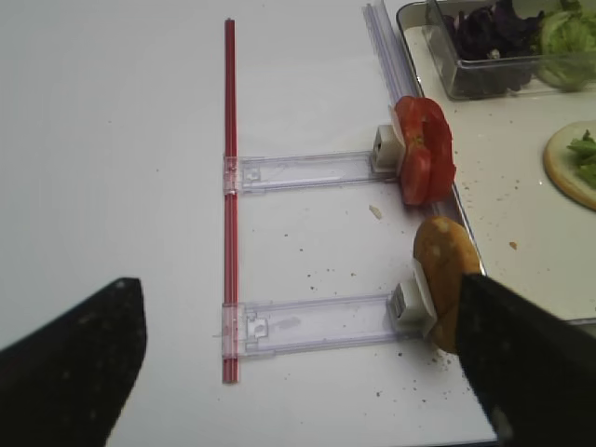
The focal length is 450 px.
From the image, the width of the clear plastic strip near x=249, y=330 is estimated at three centimetres.
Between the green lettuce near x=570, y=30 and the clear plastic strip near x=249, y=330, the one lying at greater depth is the green lettuce.
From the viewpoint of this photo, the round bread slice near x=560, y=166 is thirty-nine centimetres away.
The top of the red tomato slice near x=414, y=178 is five centimetres above the table.
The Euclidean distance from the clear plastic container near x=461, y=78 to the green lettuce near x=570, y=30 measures twelve centimetres.
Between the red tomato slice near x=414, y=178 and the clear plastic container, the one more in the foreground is the red tomato slice.
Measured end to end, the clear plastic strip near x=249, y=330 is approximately twelve centimetres.
